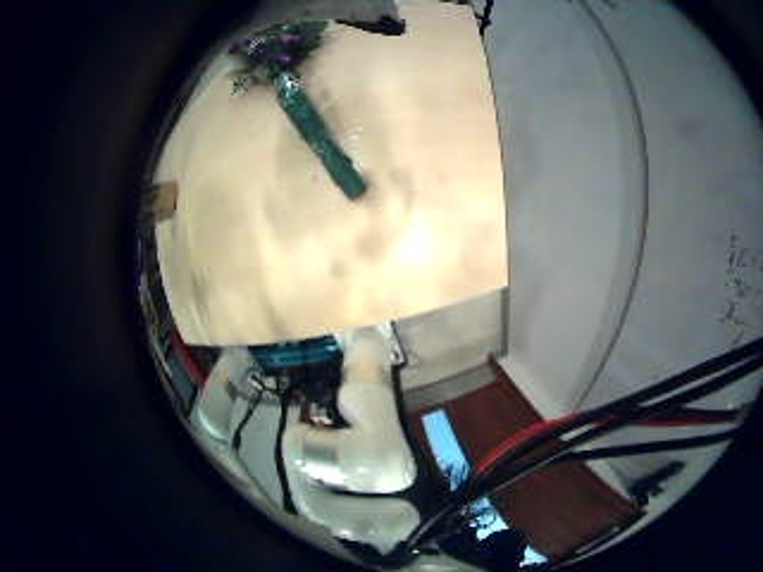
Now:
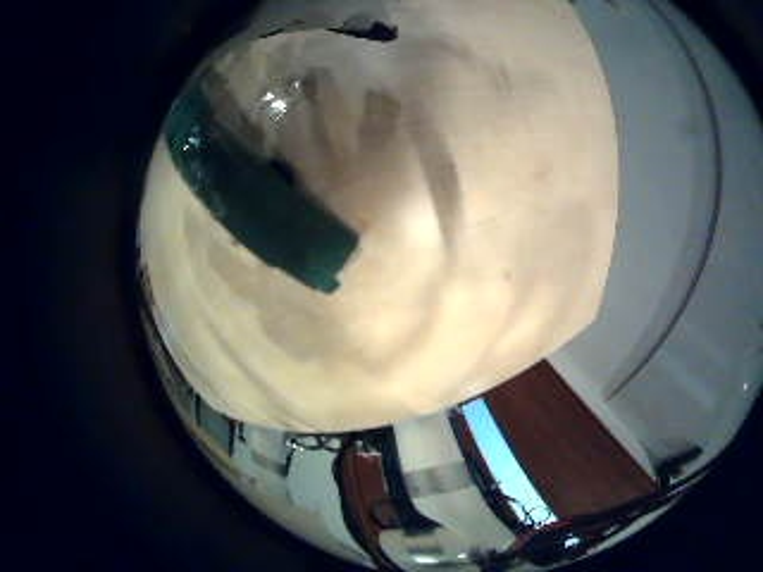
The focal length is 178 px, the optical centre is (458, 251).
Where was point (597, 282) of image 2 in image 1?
[495, 249]
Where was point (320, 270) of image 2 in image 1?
[355, 190]
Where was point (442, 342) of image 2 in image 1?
[389, 247]
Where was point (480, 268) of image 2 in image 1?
[410, 211]
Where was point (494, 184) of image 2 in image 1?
[418, 179]
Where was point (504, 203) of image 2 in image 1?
[422, 187]
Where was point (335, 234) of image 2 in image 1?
[361, 183]
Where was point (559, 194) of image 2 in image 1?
[451, 187]
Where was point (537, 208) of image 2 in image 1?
[439, 191]
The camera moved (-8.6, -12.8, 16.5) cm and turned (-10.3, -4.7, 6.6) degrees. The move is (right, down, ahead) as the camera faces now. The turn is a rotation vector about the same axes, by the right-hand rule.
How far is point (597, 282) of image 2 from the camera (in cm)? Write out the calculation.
In image 1: (495, 249)
Lens distortion: too large to triangulate
Depth ≈ 20.8 cm
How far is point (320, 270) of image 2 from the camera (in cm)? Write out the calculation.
In image 1: (355, 190)
Lens distortion: too large to triangulate
Depth ≈ 7.1 cm
